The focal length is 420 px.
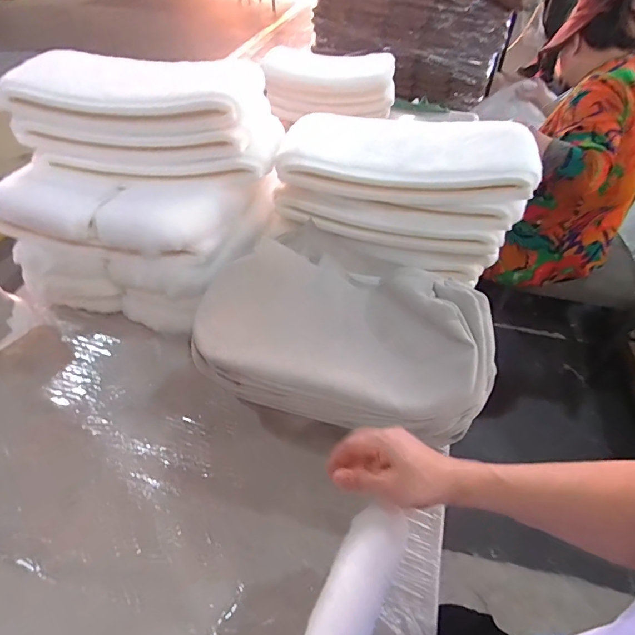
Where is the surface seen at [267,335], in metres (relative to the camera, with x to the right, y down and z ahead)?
(-0.081, 0.028, 0.690)

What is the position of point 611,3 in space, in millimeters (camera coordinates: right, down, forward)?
(816, -872, 1180)

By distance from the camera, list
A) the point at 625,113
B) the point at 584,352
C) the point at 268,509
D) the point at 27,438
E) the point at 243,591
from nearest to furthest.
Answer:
1. the point at 243,591
2. the point at 268,509
3. the point at 27,438
4. the point at 625,113
5. the point at 584,352

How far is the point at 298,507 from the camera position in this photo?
671mm

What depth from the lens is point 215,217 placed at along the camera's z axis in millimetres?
785

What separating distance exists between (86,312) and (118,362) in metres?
0.157

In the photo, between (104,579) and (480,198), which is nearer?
(104,579)

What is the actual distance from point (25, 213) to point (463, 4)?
2.392m

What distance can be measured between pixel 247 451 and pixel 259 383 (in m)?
0.151

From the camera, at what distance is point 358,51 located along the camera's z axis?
95.69 inches

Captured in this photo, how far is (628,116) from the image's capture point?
109.4 centimetres

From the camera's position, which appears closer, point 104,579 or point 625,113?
point 104,579

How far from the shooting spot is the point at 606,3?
1211mm

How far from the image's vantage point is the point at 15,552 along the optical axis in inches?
24.64

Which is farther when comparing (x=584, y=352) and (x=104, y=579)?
(x=584, y=352)

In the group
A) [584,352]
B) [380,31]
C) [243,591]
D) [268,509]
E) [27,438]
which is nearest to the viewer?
[243,591]

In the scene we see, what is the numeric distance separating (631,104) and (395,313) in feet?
3.237

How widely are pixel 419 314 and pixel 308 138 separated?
449 millimetres

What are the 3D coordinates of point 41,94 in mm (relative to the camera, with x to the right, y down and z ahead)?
(-499, -403, 768)

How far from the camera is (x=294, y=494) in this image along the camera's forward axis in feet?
2.249

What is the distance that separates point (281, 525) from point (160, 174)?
0.673 m

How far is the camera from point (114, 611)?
0.577 metres

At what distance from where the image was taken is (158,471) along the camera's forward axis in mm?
703
